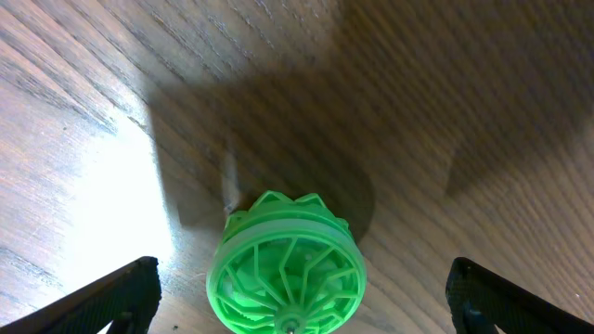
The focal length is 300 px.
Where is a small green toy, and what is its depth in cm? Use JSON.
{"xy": [288, 276], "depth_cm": 9.2}
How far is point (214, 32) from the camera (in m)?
0.088
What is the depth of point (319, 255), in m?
0.092
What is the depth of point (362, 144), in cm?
10.5
